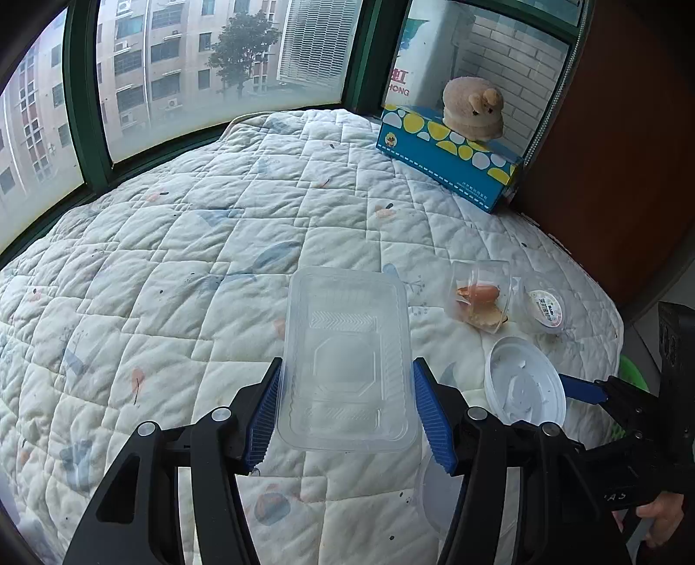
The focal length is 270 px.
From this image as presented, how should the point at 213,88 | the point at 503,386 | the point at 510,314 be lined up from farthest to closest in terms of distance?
the point at 213,88
the point at 510,314
the point at 503,386

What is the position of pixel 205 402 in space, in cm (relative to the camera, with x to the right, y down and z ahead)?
(-9.3, 7.0, 14.9)

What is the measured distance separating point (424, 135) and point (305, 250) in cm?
26.5

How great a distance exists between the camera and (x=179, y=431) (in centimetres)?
6.7

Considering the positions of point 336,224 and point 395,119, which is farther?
point 395,119

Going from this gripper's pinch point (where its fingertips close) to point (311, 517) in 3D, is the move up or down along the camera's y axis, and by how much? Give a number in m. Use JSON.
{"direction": "down", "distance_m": 0.097}

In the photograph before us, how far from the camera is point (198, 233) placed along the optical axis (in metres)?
0.237

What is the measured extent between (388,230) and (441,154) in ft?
0.585

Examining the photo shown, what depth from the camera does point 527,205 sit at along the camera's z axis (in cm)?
37.4

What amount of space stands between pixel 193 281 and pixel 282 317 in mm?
88

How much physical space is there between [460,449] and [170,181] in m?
0.407

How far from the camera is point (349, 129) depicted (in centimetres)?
44.1

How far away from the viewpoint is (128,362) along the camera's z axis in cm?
14.8

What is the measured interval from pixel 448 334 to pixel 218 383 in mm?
182

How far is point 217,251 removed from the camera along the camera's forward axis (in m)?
0.227

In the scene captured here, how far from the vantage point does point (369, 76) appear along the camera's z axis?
0.502m

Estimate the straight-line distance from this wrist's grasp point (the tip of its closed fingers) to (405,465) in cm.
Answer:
8.6

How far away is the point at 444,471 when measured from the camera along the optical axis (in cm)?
14.4

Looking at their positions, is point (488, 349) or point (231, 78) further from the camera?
point (231, 78)

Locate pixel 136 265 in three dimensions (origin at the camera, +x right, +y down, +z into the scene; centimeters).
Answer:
(-20.4, -3.0, 20.0)

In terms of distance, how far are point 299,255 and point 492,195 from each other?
0.944 ft

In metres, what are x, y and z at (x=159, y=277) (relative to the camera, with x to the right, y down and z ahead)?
(-0.169, -0.016, 0.198)

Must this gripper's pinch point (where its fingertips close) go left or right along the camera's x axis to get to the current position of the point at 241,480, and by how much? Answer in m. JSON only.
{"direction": "left", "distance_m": 0.063}

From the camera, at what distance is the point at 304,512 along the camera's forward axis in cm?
11.9

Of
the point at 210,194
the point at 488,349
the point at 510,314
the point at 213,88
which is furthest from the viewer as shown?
the point at 213,88

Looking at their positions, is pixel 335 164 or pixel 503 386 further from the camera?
pixel 335 164

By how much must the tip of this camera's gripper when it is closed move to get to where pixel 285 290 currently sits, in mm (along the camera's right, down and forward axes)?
(-49, -39, 84)
